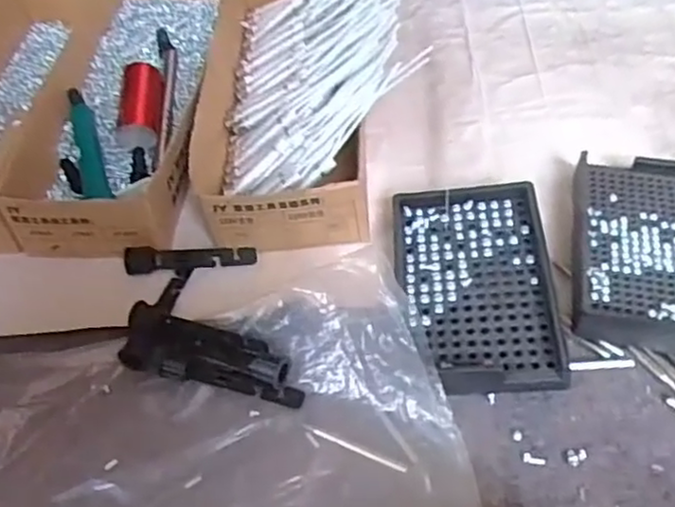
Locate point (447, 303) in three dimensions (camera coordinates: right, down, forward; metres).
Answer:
(0.063, 0.029, 0.397)

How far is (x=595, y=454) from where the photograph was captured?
34.4 centimetres

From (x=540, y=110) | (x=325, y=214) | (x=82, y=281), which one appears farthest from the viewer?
(x=540, y=110)

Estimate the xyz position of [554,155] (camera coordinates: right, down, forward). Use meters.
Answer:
(0.152, -0.068, 0.482)

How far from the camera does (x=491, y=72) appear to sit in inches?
21.84

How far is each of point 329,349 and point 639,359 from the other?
168 mm

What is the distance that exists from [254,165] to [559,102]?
23.7cm

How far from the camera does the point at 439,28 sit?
605mm

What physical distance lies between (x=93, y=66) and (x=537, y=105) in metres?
0.359

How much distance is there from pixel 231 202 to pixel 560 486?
24.0cm

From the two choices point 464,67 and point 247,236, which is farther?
point 464,67

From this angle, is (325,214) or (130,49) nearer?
(325,214)

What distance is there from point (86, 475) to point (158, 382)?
6.1 centimetres

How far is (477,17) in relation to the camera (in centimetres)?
60.9

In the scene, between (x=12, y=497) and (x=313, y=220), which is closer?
(x=12, y=497)

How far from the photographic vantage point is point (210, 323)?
1.296 feet

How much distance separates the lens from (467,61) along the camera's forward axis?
1.855ft

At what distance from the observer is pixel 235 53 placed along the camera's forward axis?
600mm

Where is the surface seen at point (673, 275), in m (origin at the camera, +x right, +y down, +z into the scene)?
(0.191, 0.012, 0.393)

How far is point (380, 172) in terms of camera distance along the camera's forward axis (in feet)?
1.615

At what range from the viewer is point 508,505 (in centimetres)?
33.1

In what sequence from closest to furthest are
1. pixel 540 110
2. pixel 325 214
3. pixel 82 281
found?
pixel 325 214 → pixel 82 281 → pixel 540 110

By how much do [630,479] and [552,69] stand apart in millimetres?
334
